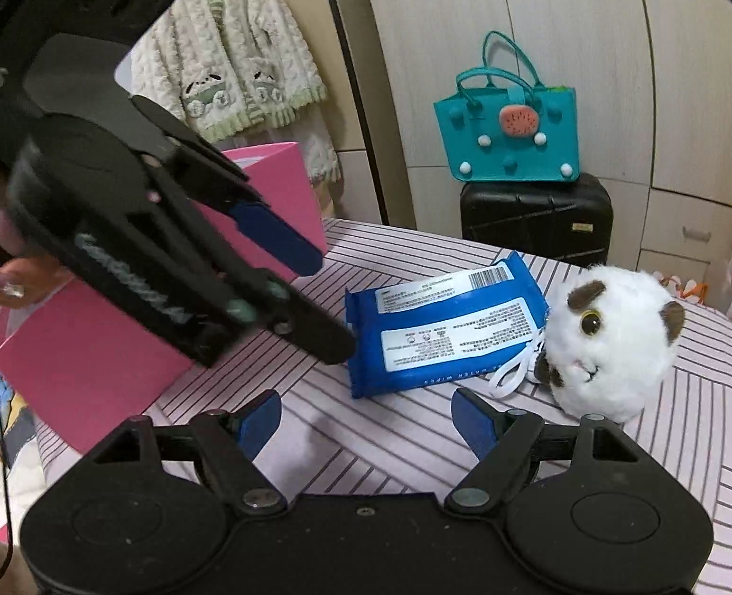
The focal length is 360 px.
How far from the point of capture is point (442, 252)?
0.286 meters

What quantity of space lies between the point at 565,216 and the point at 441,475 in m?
0.650

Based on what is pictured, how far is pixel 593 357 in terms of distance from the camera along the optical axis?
0.372 ft

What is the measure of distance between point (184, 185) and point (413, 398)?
15.4 centimetres

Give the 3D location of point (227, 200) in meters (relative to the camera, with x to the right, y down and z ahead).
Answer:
(-0.066, -0.047, 0.157)

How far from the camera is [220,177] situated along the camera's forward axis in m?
0.147

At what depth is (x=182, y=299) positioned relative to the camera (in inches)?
2.75

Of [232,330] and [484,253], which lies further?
[484,253]

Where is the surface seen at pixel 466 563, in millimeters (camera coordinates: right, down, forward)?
(15, 40, 41)

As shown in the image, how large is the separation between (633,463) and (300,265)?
17.3 cm

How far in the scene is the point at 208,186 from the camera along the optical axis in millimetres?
147

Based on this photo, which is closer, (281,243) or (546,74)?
(281,243)

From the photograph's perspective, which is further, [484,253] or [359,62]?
[359,62]

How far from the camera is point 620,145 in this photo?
630 millimetres

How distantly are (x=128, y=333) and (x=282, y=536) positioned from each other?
198 mm

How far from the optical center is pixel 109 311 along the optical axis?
0.576 ft

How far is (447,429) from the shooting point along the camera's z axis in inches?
6.30
